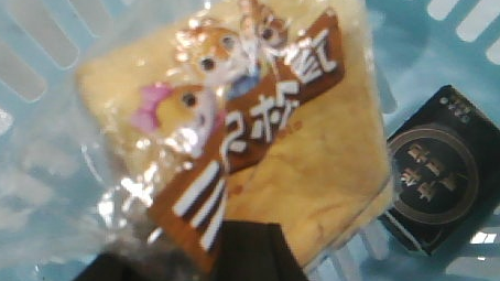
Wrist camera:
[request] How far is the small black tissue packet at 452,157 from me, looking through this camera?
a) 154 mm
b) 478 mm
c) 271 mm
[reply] c) 271 mm
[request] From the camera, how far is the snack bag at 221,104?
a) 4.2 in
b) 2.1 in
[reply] a) 4.2 in
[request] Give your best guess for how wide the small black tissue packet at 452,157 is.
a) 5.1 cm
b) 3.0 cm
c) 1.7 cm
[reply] a) 5.1 cm
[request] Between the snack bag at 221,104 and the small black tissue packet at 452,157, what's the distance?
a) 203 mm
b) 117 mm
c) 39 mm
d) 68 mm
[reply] a) 203 mm
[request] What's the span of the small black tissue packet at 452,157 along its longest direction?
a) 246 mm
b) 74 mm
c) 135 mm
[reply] b) 74 mm
